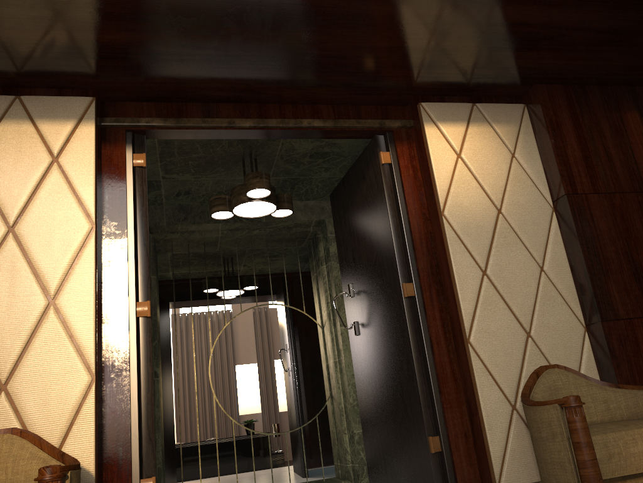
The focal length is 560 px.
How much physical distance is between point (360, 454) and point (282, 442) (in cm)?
58

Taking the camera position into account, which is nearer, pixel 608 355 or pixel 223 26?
pixel 223 26

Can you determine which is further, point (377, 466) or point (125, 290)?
point (377, 466)

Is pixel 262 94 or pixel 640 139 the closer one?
pixel 262 94

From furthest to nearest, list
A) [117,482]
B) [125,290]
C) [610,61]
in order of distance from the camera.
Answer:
1. [610,61]
2. [125,290]
3. [117,482]

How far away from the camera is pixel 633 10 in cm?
236

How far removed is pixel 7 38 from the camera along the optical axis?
6.78 ft

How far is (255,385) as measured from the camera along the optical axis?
3994 mm

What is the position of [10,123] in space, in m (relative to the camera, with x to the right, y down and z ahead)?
(-1.26, -0.48, 2.25)

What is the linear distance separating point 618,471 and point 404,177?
4.95 ft

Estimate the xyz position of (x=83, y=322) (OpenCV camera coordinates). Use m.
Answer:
(-0.89, 0.30, 2.07)

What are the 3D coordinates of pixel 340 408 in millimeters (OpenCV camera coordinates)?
(134, 1164, 3886)

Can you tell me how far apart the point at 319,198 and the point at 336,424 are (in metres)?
1.65

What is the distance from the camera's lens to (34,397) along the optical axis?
6.39 ft

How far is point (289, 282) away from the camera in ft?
14.1

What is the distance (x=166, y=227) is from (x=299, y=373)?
1423mm

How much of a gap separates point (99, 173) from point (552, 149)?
6.91ft

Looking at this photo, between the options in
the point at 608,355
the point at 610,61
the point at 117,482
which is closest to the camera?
the point at 117,482

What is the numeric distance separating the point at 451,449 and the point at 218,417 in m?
2.01

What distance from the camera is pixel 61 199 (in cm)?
220

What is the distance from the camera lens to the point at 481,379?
2.34 meters

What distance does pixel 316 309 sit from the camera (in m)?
4.28

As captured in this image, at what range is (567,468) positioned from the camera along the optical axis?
1.84 m
